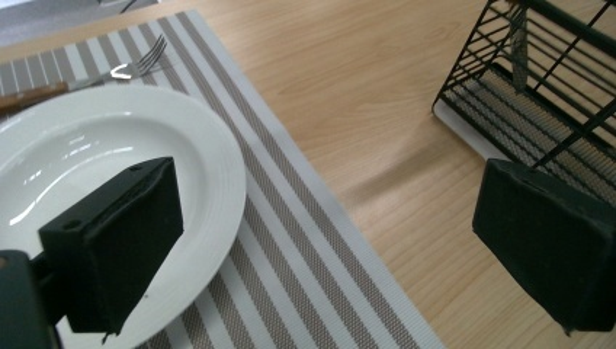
**Find out if the spot at pixel x=28, y=119 is farther than 20 inches from the camera
Write 1 for yes and 0 for no.**
0

**Find out if the spot at pixel x=359, y=246 is farther than 6 inches from the camera
Write 1 for yes and 0 for no.**
1

**Find out if the spot at pixel x=359, y=295 is farther than 3.9 inches from the camera
Write 1 for yes and 0 for no.**
1

**Find out if the spot at pixel x=234, y=290 is farther than 16 inches from the camera
Write 1 for yes and 0 for no.**
0

**Find out if the spot at pixel x=400, y=134 is farther than 4.8 inches from the camera
Write 1 for yes and 0 for no.**
1

**Find out if the spot at pixel x=176, y=290 is farther than 10 inches from the camera
Write 1 for yes and 0 for no.**
0

**Give me the range from the camera to the spot at pixel x=35, y=121.**
Close to 9.7 inches.

